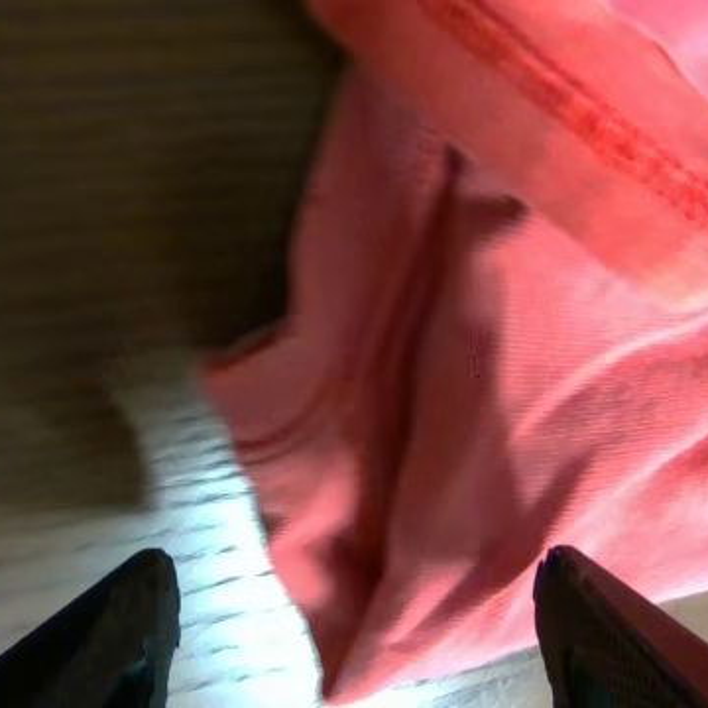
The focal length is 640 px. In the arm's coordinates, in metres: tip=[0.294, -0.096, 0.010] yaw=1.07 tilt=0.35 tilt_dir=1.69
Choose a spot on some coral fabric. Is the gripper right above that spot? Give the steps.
Coral fabric: at (618, 353)
Going straight down, the gripper lands at: (320, 513)
Gap right in the image ~ 0.055 m
Gap up in the image ~ 0.028 m
Image right, in the arm's axes = (cos(yaw), sin(yaw)) = (cos(1.07), sin(1.07)) = (0.480, 0.877)
Image up, in the arm's axes = (-sin(yaw), cos(yaw)) = (-0.877, 0.480)
Move = gap right * image right + gap up * image up = 0.055 * (0.480, 0.877) + 0.028 * (-0.877, 0.480) = (0.002, 0.062) m
New position = tip + move = (0.294, -0.096) + (0.002, 0.062) = (0.296, -0.034) m
Length of the move = sqrt(0.002**2 + 0.062**2) = 0.062 m
Lined up (within 0.02 m)? 0.062 >= 0.02, so no
